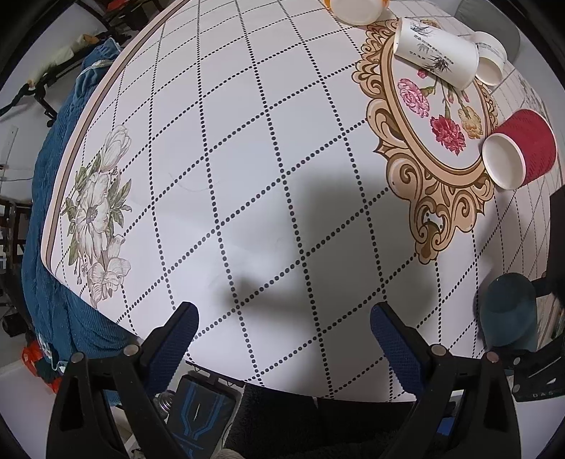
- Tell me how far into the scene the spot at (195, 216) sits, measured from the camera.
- 226 millimeters
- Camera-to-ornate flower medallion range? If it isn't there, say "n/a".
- 229 millimeters
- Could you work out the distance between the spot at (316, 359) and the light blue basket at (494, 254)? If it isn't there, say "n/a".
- n/a
